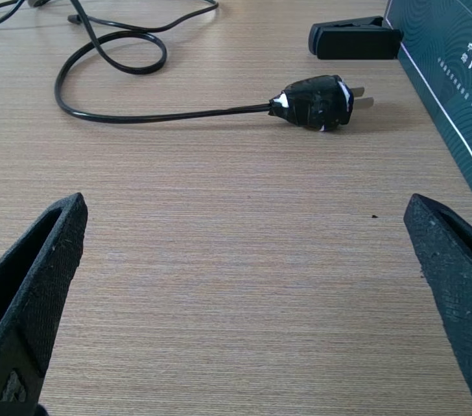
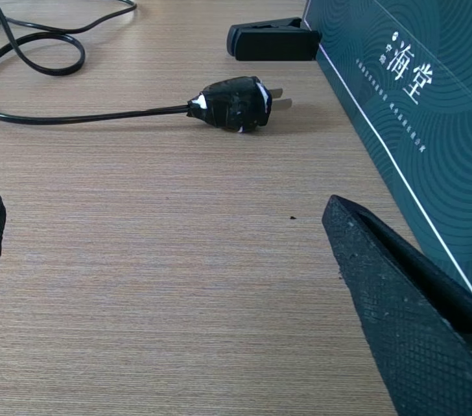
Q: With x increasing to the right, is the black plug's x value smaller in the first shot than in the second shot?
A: no
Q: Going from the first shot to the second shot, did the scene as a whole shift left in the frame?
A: yes
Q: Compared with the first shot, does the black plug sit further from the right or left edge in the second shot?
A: right
